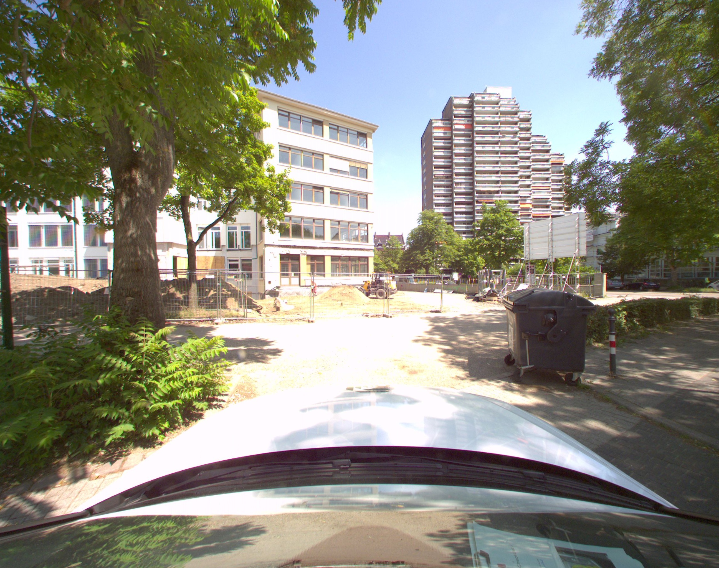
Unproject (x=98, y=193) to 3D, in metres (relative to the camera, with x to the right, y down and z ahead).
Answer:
(-2.19, -0.72, 2.22)

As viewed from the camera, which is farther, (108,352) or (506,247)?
(506,247)

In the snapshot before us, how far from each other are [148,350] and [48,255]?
48.0 meters

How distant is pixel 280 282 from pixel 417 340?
2418cm

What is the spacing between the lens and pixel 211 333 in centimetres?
844

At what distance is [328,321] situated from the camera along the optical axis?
1129 cm

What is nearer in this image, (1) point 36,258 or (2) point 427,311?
(2) point 427,311

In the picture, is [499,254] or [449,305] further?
[499,254]

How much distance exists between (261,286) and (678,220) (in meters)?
31.4

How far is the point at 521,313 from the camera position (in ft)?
13.7

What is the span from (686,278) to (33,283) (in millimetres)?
68360

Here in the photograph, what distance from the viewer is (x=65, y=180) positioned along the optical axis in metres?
2.15

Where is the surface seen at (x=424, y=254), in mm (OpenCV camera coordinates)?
(9669, -4425, 43466)

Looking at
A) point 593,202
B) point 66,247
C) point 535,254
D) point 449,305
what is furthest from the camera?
point 66,247

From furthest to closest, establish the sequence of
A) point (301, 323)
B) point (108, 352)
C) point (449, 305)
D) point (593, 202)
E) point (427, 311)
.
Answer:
point (449, 305), point (427, 311), point (301, 323), point (593, 202), point (108, 352)

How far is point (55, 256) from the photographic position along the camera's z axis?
3328 centimetres

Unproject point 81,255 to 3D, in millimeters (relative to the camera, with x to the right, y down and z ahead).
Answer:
(-34989, -3292, 33205)

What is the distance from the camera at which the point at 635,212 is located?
7632 millimetres

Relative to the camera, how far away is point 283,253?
95.6 ft

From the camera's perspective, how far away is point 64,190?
6.96 feet

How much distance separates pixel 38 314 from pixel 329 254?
920 inches

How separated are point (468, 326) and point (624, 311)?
4121 millimetres

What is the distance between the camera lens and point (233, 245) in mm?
40605
